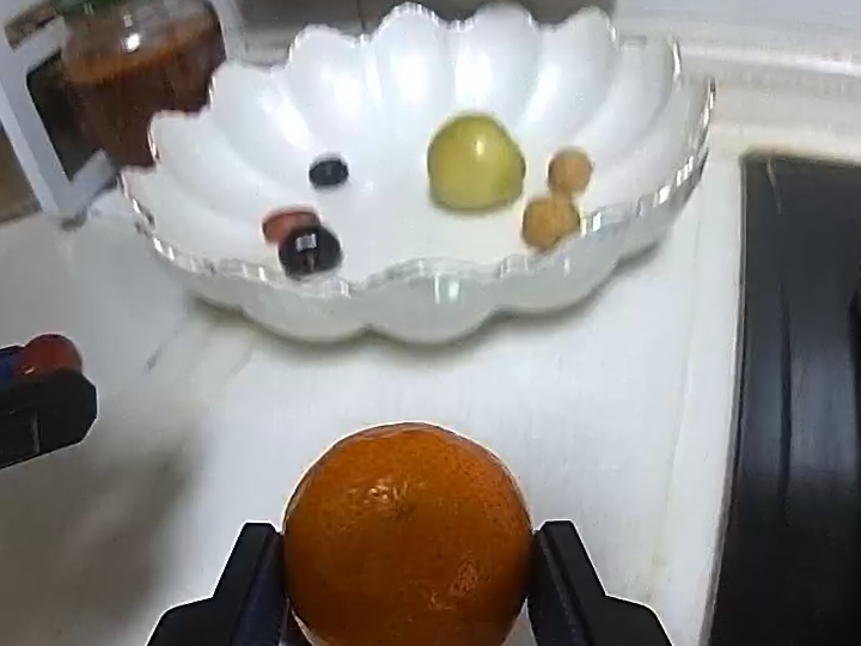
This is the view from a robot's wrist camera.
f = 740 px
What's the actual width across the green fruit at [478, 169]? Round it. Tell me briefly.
My estimate is 5 centimetres.
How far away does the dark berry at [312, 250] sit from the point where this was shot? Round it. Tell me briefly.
Estimated at 34 centimetres.
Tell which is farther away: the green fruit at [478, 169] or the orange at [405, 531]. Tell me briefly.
The green fruit is further.
